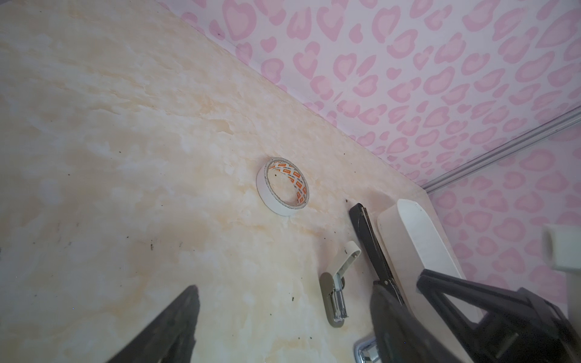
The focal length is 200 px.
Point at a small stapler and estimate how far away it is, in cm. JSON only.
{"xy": [335, 295], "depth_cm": 28.6}
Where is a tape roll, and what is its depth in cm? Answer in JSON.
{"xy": [283, 188], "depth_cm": 35.5}
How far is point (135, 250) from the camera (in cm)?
19.5
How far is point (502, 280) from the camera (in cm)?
62.9
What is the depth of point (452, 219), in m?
0.782
